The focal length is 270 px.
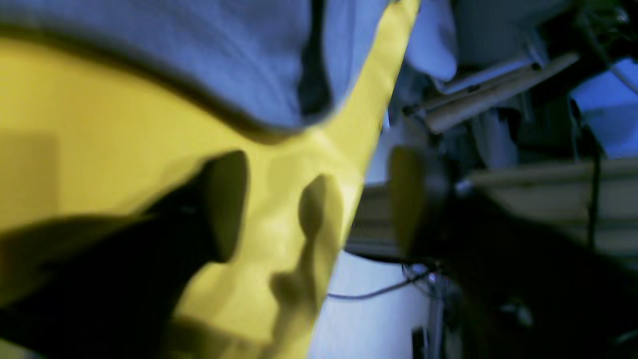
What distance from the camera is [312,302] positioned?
14.0 cm

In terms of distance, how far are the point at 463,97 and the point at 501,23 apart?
31.3 cm

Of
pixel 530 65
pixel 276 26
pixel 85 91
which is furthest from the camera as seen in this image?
pixel 530 65

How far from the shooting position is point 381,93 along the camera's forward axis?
218 millimetres

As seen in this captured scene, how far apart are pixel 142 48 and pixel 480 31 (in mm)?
1401

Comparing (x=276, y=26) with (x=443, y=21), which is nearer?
(x=276, y=26)

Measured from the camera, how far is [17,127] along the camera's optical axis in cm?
7.6

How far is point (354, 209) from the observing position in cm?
17.3

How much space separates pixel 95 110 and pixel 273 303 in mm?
101

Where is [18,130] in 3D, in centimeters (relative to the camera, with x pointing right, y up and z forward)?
(-8.8, 1.5, 7.6)

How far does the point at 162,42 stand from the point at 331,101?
7.4 centimetres

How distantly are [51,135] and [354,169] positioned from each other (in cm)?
14.0

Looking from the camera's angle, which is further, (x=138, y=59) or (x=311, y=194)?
(x=311, y=194)

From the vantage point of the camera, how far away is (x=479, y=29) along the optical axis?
1138mm

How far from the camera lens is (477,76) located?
112.6 cm

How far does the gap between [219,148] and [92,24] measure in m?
0.06

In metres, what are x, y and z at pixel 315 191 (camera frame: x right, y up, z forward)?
(-0.005, -0.005, 0.151)

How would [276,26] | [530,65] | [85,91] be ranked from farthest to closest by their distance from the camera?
[530,65]
[276,26]
[85,91]

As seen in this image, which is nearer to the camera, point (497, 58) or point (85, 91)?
point (85, 91)

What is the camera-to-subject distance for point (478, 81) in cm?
114.2

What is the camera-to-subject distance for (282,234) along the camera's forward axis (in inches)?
5.18

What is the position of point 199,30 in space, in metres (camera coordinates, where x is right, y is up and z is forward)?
(-0.050, 0.061, 0.107)

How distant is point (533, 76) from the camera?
107.4 cm
